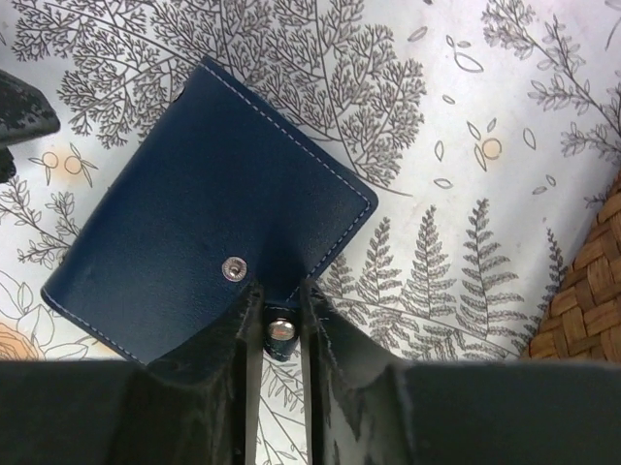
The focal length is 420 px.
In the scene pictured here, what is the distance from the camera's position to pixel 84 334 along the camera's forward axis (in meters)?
0.165

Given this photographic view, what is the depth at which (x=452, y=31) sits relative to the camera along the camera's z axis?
152 millimetres

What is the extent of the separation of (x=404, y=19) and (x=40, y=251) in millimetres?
163

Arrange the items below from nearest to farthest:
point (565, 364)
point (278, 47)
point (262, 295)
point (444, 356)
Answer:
point (565, 364) < point (262, 295) < point (278, 47) < point (444, 356)

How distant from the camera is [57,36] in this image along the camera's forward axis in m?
0.146

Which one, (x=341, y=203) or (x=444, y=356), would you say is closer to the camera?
(x=341, y=203)

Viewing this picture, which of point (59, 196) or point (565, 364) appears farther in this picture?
point (59, 196)

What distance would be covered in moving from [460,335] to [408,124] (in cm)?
8.6

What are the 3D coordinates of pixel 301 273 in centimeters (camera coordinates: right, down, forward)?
(-0.3, 1.4, 14.3)

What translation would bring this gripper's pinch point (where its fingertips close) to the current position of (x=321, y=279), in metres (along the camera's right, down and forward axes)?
(0.014, -0.002, 0.016)

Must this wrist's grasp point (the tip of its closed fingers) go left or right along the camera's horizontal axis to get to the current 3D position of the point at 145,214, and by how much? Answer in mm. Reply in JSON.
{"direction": "left", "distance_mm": 45}

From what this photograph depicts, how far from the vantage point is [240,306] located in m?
0.112

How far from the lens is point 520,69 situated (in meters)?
0.155

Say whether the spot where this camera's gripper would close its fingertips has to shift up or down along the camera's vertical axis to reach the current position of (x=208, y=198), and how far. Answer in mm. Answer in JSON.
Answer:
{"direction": "up", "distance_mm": 31}

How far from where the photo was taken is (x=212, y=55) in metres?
0.149

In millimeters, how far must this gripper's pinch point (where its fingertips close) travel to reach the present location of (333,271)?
25

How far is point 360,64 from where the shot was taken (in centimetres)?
15.2

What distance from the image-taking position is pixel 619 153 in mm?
162

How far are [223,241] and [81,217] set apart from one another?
0.063 metres

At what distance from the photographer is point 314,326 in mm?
98

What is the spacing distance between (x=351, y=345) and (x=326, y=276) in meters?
0.079

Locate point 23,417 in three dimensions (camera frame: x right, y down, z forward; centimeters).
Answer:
(-2.2, 1.4, 3.0)

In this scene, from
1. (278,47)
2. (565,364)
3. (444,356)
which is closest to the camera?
(565,364)

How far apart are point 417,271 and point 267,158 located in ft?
0.243

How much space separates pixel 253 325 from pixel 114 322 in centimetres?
6.6

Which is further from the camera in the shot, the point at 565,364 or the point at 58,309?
the point at 58,309

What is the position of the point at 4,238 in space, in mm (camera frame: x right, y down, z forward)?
(-121, 2, 157)
